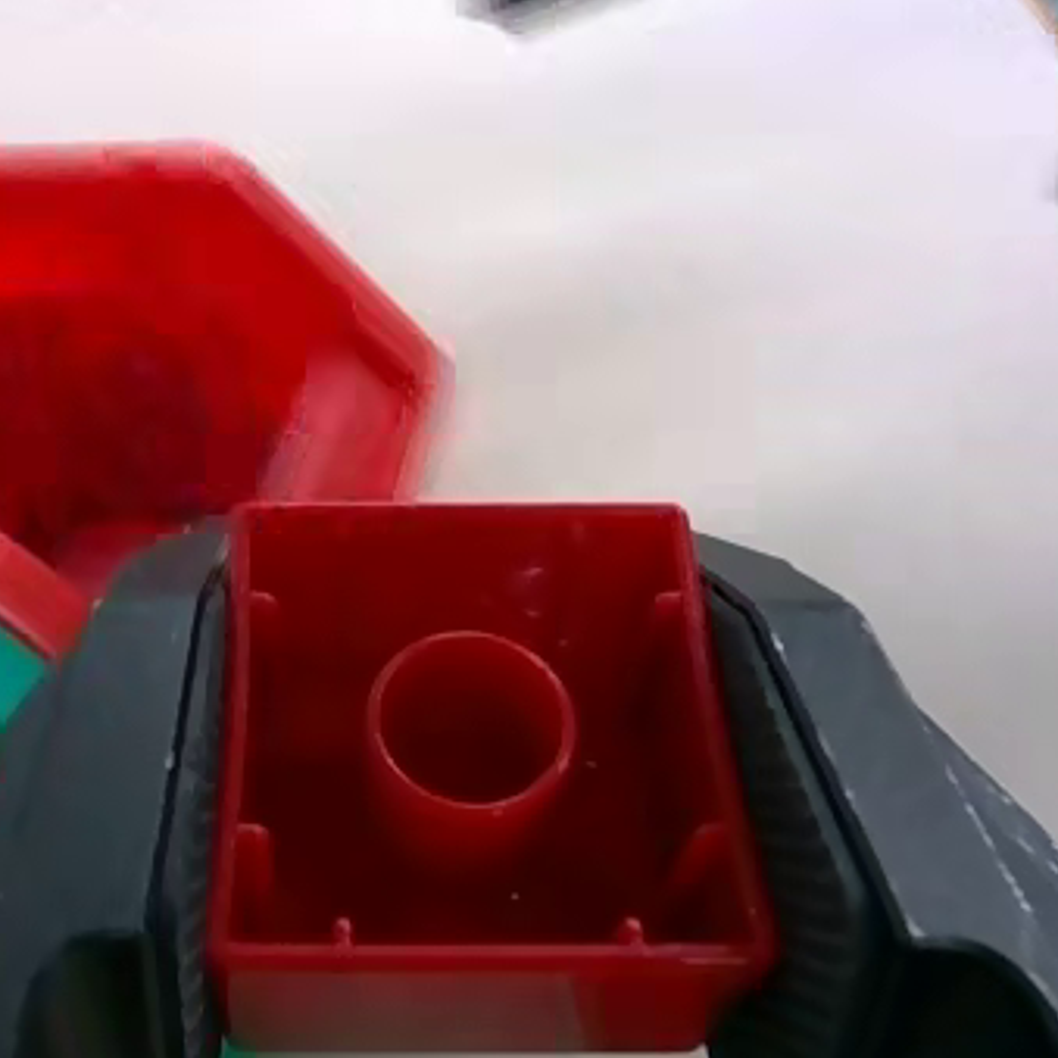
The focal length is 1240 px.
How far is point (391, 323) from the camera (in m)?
0.24
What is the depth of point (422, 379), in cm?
23.5
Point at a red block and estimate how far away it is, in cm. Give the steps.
Location: (485, 841)
Endpoints: (491, 507), (491, 1047)
Apparent span = 1047 - 507 = 540 px
True span: about 3.5 cm
Depth = focal length * true span / apparent span = 1240 * 3.5 / 540 = 8.0 cm
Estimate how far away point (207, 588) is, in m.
0.08
